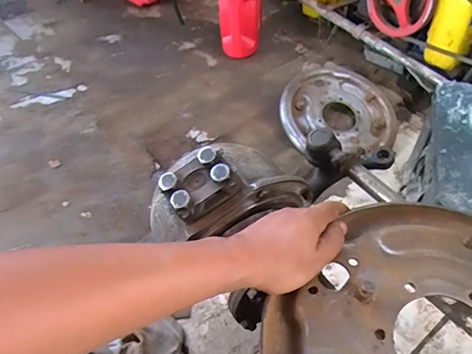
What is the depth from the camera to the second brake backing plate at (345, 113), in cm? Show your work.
Edge pixels: (279, 111), (395, 111)
True size across the line of sight ≈ 29.8 cm
Size in pixels = 395 - 279 = 116 px
Focal length ≈ 400 px
Distance = focal length · true size / size in pixels = 400 · 29.8 / 116 = 102.8 cm
